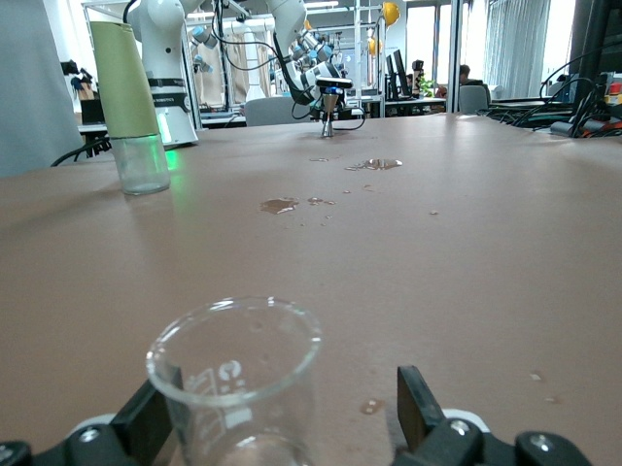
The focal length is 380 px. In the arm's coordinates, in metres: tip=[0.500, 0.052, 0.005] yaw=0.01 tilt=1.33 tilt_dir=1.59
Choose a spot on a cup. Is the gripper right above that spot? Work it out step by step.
Cup: at (229, 364)
Spot straight below the gripper: (288, 377)
Error right in the image ≈ -0.026 m
Error up in the image ≈ 0.004 m
Image right, in the arm's axes = (cos(yaw), sin(yaw)) = (cos(0.01), sin(0.01)) = (1.000, 0.010)
Image up, in the arm's axes = (-sin(yaw), cos(yaw)) = (-0.010, 1.000)
Move = error right · image right + error up · image up = -0.026 · (1.000, 0.010) + 0.004 · (-0.010, 1.000) = (-0.026, 0.004) m
New position = tip + move = (0.500, 0.052) + (-0.026, 0.004) = (0.474, 0.056) m
Distance to move = √((-0.026)² + 0.004²) = 0.026 m
Lined up (within 0.02 m)? 0.026 ≥ 0.02, so no
